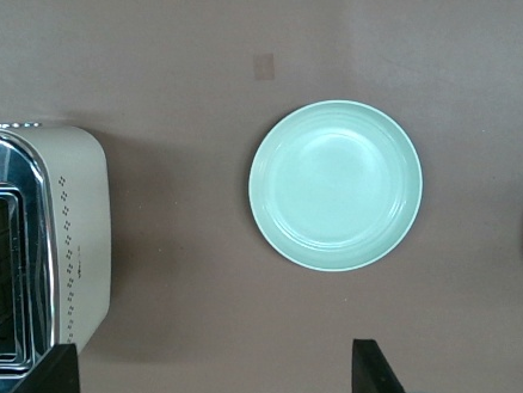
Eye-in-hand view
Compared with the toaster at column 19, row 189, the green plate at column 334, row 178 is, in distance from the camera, farther.
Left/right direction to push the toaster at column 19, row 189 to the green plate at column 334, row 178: right.
